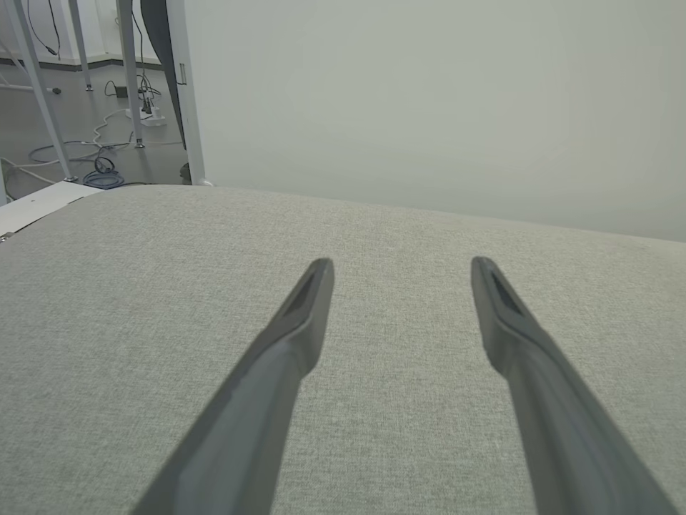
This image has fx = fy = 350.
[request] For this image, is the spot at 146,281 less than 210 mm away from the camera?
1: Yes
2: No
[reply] 2
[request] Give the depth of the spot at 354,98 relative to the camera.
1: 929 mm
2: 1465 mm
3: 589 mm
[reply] 3
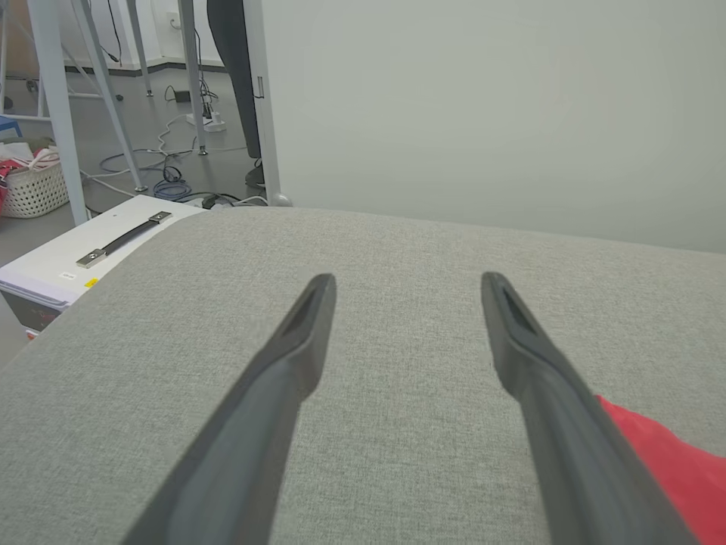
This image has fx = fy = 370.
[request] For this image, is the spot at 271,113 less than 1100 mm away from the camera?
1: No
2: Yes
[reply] 2
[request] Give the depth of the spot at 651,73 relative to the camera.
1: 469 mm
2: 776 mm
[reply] 1
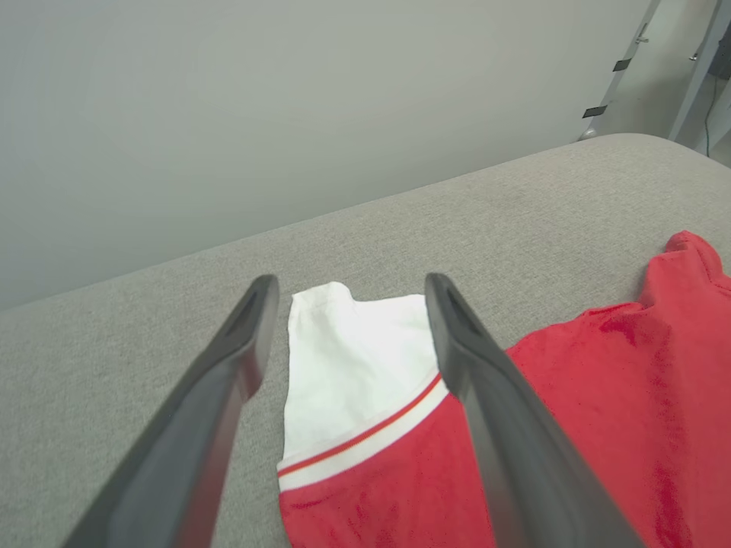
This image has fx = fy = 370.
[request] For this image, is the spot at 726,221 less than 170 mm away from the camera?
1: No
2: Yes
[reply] 1
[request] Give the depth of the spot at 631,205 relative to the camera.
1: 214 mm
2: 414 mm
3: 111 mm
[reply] 2
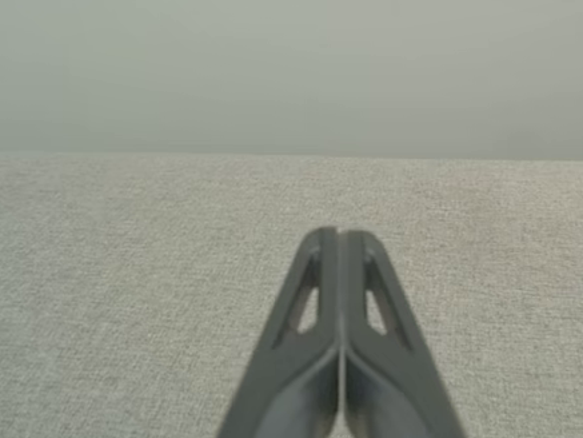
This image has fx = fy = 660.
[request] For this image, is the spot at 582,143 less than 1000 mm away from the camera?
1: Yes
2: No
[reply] 1
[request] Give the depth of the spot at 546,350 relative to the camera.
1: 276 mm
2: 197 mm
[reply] 1
